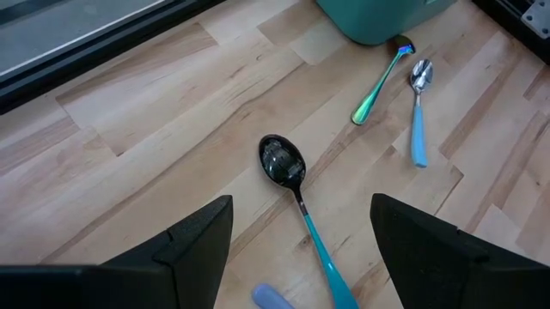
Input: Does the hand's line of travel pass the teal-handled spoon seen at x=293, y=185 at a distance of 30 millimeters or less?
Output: No
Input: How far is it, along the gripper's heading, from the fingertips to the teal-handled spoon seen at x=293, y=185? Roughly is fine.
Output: 0.15 meters
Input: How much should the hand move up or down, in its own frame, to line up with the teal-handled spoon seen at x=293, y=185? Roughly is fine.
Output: Down 0.06 meters
